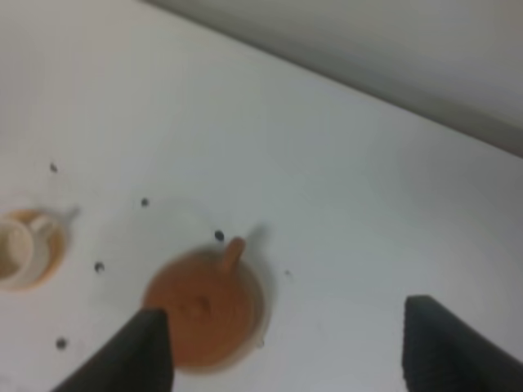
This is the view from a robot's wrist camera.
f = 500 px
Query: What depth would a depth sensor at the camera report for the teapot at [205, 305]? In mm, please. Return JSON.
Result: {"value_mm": 384}
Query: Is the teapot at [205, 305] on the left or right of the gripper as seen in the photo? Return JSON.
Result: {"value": "left"}
